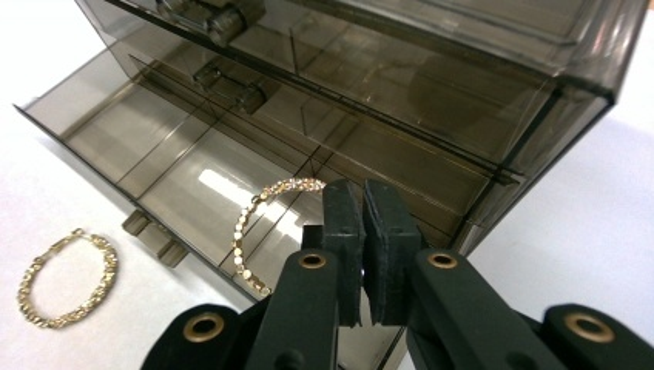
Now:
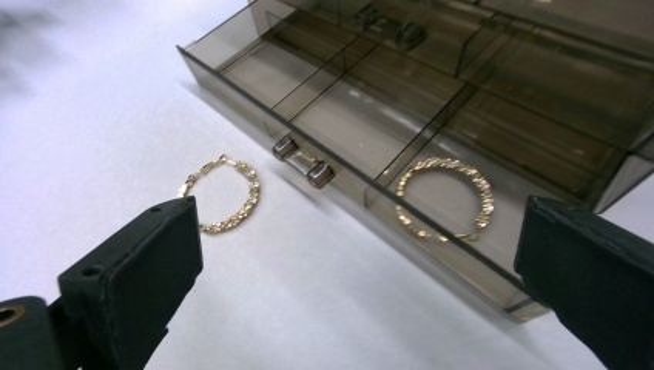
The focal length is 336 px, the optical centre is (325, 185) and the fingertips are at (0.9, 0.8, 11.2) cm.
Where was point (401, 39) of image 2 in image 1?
[238, 104]
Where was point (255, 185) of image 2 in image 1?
[111, 264]
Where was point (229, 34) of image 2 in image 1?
[92, 78]
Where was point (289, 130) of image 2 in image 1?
[135, 207]
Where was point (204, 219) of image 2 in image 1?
[50, 310]
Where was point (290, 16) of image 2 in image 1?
[152, 63]
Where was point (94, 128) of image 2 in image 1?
out of view
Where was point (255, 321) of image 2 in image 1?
out of view
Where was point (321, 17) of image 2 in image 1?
[176, 69]
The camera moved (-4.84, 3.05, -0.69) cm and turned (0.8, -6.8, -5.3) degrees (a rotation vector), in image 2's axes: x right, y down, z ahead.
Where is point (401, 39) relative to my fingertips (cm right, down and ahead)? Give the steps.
Match in image 1: (238, 104)
Lens distortion: small
Corrected for the turn = (238, 104) rotated by (-0.8, 6.8, 5.3) degrees = (287, 105)
Parallax in x = 287 − 401 = -114 px
Pixels from centre = 287 − 325 = -38 px
Depth = (focal length × move right − pixels from centre × move ahead) ÷ parallax = (336 × (-4.84) − (-38) × (-0.69)) ÷ (-114) = (-1626.24 − 26.22) ÷ (-114) = -1652.46 ÷ (-114) = 14.5 cm
Right of the camera = (x − centre x) × depth ÷ focal length = (401 − 325) × 14.5 ÷ 336 = 3.3 cm
Down from the camera = (y − centre y) × depth ÷ focal length = (39 − 185) × 14.5 ÷ 336 = -6.3 cm
From the fingertips = (right, down, depth) − fingertips = (3.3, -6.3, 14.5) − (0.9, 0.8, 11.2) = (2.4, -7.1, 3.3) cm
Between the fingers? no
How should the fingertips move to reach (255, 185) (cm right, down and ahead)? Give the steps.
Match in image 1: (111, 264)
Lens distortion: small
Corrected for the turn = (111, 264) rotated by (-0.8, 6.8, 5.3) degrees = (157, 247)
Parallax in x = 157 − 255 = -98 px
Pixels from centre = 157 − 325 = -168 px
Depth = (focal length × move right − pixels from centre × move ahead) ÷ parallax = (336 × (-4.84) − (-168) × (-0.69)) ÷ (-98) = (-1626.24 − 115.92) ÷ (-98) = -1742.16 ÷ (-98) = 17.8 cm
Right of the camera = (x − centre x) × depth ÷ focal length = (255 − 325) × 17.8 ÷ 336 = -3.7 cm
Down from the camera = (y − centre y) × depth ÷ focal length = (185 − 185) × 17.8 ÷ 336 = 0.0 cm
From the fingertips = (right, down, depth) − fingertips = (-3.7, 0.0, 17.8) − (0.9, 0.8, 11.2) = (-4.6, -0.8, 6.6) cm
Between the fingers? no
